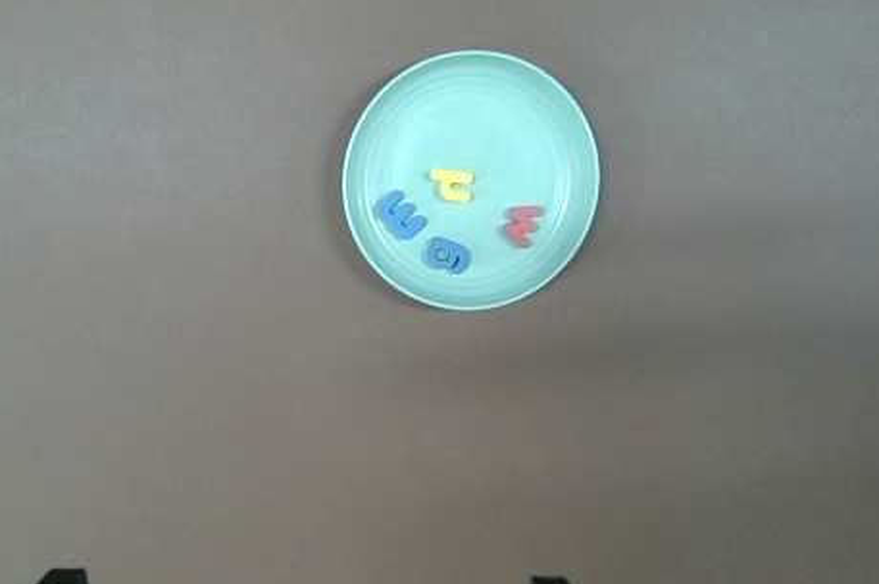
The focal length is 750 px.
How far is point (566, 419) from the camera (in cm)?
64.7
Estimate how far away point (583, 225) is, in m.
0.588
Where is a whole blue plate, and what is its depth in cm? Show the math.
Location: (474, 164)
Edges: (378, 272), (562, 89)
Apparent span = sqrt((562 - 378)**2 + (272 - 89)**2) = 260 px
Actual span ~ 19.9 cm
Depth = focal length * actual span / apparent span = 750 * 19.9 / 260 = 57.4 cm
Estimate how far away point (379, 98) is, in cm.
56.7
